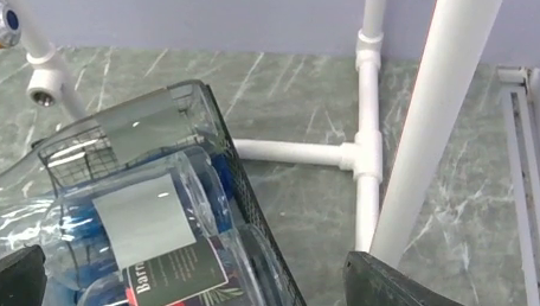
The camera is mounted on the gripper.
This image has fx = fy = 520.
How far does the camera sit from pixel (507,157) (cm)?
66.7 cm
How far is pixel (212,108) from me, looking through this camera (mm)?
490 mm
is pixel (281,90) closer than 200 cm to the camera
yes
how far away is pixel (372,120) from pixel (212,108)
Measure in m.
0.256 m
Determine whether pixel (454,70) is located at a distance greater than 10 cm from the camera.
yes
